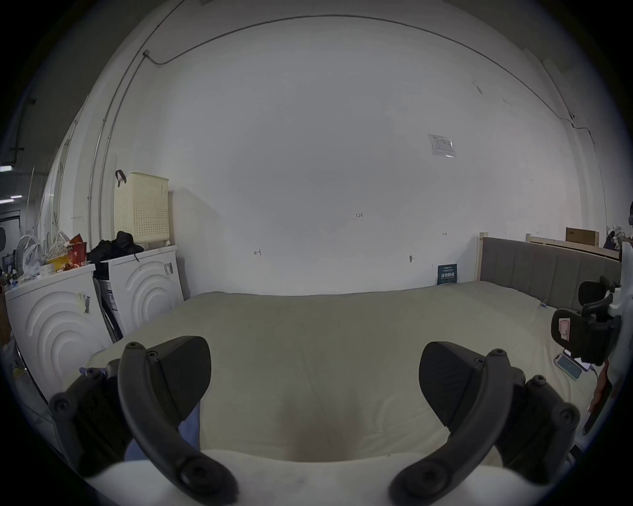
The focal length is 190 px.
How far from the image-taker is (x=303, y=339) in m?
0.62

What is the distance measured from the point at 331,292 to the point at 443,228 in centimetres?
88.1

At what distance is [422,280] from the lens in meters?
1.13

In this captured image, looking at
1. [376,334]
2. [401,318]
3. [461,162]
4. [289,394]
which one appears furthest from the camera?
[461,162]

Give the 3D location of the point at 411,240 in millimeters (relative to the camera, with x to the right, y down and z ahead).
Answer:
(610, -83, 1103)

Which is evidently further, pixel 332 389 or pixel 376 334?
pixel 376 334

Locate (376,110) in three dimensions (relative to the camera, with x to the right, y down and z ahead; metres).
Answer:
(0.403, -0.982, 0.992)

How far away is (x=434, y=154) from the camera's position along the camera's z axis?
1014mm

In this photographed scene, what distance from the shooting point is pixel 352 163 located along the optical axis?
3.472ft

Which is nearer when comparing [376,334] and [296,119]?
[376,334]

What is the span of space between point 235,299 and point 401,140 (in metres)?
1.47

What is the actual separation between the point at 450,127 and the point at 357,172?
90.6 centimetres

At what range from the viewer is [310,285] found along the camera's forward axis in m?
1.16

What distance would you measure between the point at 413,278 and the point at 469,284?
416 mm

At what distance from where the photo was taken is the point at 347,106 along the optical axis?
1.00 m

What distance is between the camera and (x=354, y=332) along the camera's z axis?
2.145 ft

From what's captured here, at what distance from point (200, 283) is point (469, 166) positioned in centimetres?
221.5

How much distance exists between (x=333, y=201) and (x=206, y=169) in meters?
0.93

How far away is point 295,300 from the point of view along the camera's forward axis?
1.03 meters

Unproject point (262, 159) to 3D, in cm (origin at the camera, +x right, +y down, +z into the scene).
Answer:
(-34.9, -60.9, 107.6)

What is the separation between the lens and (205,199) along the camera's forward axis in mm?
1124

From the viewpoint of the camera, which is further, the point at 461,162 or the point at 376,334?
the point at 461,162

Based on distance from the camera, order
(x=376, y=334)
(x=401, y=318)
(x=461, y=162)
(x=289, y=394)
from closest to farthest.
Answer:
(x=289, y=394)
(x=376, y=334)
(x=401, y=318)
(x=461, y=162)
